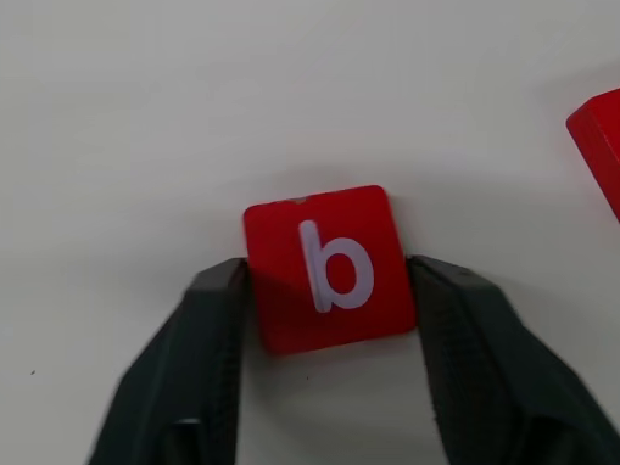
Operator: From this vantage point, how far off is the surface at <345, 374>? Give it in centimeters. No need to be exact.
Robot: Roughly 10 centimeters from the viewpoint.
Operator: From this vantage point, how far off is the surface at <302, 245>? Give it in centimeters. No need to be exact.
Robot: Roughly 10 centimeters from the viewpoint.
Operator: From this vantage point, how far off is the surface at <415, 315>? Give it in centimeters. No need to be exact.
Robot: Roughly 10 centimeters from the viewpoint.
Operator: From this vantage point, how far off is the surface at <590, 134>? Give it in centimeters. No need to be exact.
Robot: Roughly 12 centimeters from the viewpoint.
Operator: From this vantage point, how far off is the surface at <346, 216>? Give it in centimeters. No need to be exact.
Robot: Roughly 10 centimeters from the viewpoint.
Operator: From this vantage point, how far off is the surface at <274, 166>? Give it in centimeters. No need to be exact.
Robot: Roughly 11 centimeters from the viewpoint.
